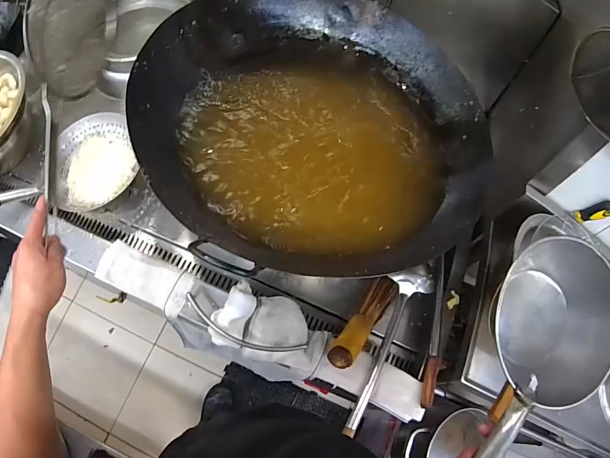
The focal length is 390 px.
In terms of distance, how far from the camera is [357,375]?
72.1 cm

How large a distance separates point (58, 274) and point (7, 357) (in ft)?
0.37

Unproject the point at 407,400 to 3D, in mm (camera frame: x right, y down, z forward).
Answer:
(224, 334, 724)

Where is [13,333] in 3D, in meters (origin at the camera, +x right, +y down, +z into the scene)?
(-0.303, 0.105, 0.315)

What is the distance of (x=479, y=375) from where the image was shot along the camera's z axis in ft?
2.39

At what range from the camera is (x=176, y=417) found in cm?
128.8

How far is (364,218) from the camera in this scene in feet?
2.25

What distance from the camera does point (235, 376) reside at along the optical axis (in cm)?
141.7

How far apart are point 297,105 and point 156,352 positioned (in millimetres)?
1106

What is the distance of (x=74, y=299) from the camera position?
1.41 metres

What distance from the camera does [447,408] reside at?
938mm

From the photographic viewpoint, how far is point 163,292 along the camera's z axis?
2.365 ft

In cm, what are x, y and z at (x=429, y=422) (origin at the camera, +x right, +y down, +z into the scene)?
(35.7, 48.4, 90.6)

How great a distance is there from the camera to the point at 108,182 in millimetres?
793
